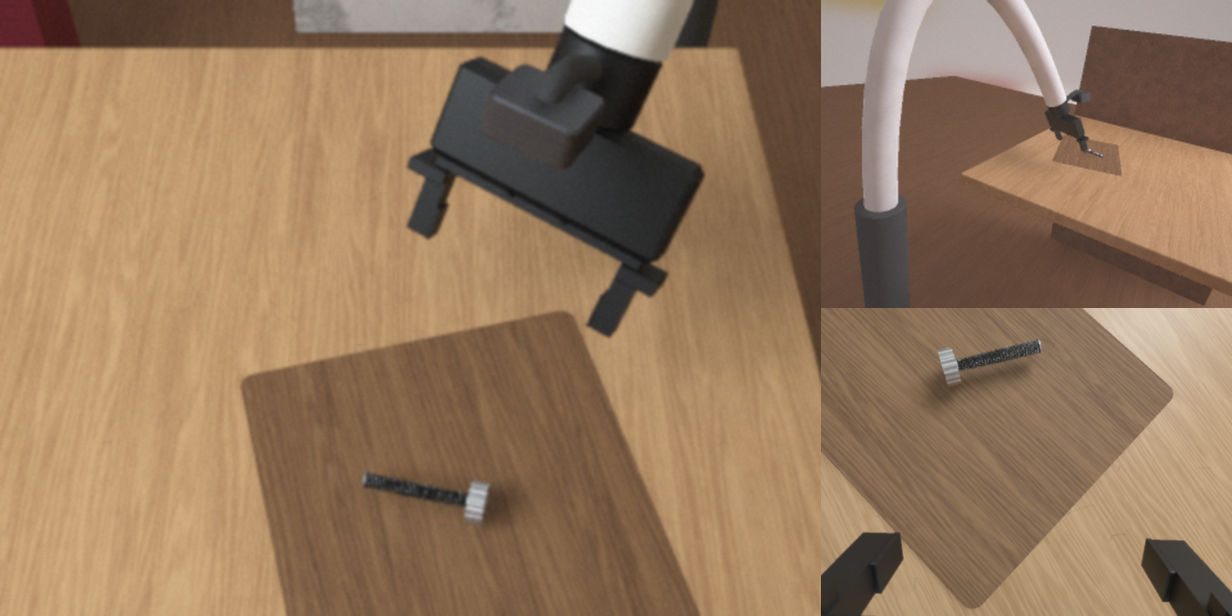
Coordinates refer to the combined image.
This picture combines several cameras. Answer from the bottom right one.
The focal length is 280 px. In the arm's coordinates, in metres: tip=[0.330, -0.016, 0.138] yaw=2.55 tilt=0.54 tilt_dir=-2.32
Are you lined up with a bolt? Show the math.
Bolt: at (984, 359)
Going straight down, the gripper lands at: (1013, 539)
Gap right in the picture ≈ -0.023 m
Gap up in the picture ≈ 0.119 m
Picture right, in the arm's axes = (cos(yaw), sin(yaw)) = (cos(2.55), sin(2.55)) = (-0.830, 0.558)
Picture up, in the arm's axes = (-sin(yaw), cos(yaw)) = (-0.558, -0.830)
Move = gap right · picture right + gap up · picture up = -0.023 · (-0.830, 0.558) + 0.119 · (-0.558, -0.830) = (-0.047, -0.112) m
Goal = tip + move = (0.330, -0.016) + (-0.047, -0.112) = (0.283, -0.128) m
Length of the move = √((-0.047)² + (-0.112)²) = 0.121 m
Lined up (within 0.02 m)? 0.121 ≥ 0.02, so no
